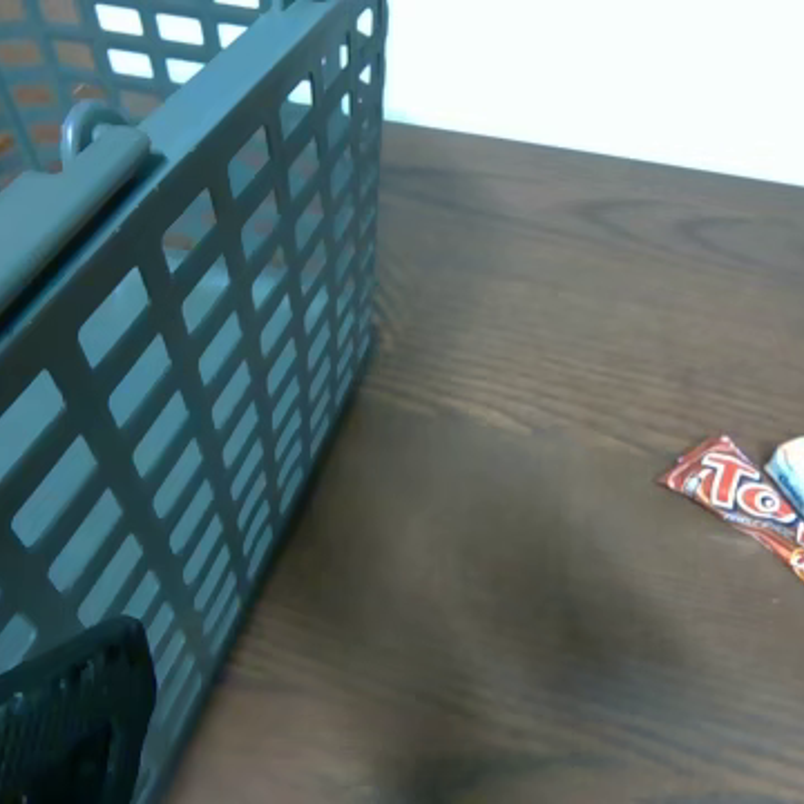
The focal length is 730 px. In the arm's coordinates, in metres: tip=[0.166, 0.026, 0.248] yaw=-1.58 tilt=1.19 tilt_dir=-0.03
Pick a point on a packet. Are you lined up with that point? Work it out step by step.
Packet: at (718, 479)
Where the gripper would land if it went straight down: below the image
Gap right in the image: about 0.143 m
Gap up in the image: about 0.205 m
Image right, in the arm's axes = (cos(yaw), sin(yaw)) = (cos(-1.58), sin(-1.58)) = (-0.009, -1.000)
Image up, in the arm's axes = (-sin(yaw), cos(yaw)) = (1.000, -0.009)
Move = gap right * image right + gap up * image up = 0.143 * (-0.009, -1.000) + 0.205 * (1.000, -0.009) = (0.204, -0.145) m
Goal = tip + move = (0.166, 0.026) + (0.204, -0.145) = (0.370, -0.119) m
Distance to move = sqrt(0.204^2 + (-0.145)^2) = 0.250 m
Lined up (within 0.02 m)? 0.250 >= 0.02, so no
